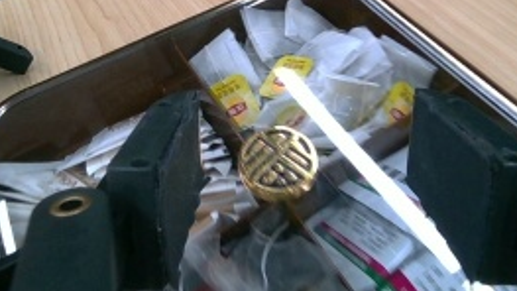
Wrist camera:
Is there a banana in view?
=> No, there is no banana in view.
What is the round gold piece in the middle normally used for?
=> It looks like a knob, which is normally used as a handle for lifting a lid.
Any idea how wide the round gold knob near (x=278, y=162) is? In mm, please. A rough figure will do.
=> 33 millimetres
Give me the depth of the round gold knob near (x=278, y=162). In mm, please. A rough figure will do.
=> 178 millimetres
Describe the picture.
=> A dark box with compartments full of small packets, some with yellow tags, sits on a wooden surface under a clear cover with a round gold knob, with black gripper fingers on both sides.
